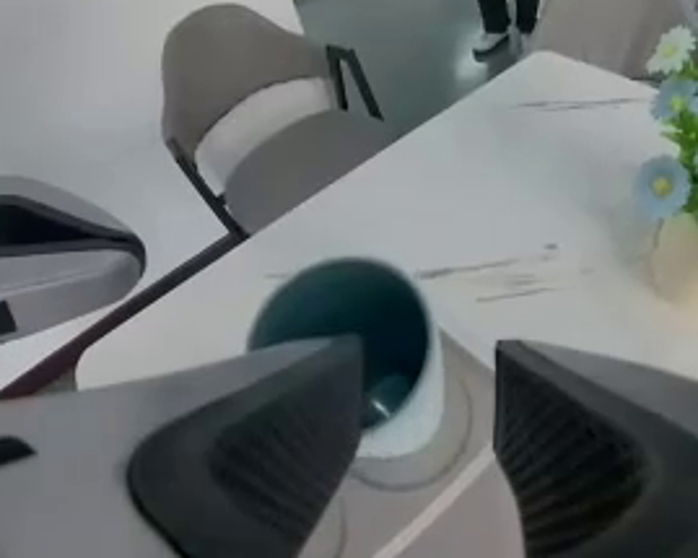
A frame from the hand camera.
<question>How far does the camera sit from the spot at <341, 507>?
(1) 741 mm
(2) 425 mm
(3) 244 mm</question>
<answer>3</answer>
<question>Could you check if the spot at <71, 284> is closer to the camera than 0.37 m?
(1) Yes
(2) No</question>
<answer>1</answer>
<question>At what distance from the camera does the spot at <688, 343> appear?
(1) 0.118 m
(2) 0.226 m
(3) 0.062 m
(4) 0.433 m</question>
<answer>2</answer>
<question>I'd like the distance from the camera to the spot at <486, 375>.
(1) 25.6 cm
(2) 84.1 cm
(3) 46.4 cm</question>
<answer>1</answer>
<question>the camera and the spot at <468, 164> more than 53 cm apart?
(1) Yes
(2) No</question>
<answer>2</answer>
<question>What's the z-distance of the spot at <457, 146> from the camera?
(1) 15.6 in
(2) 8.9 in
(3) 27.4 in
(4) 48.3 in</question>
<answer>1</answer>
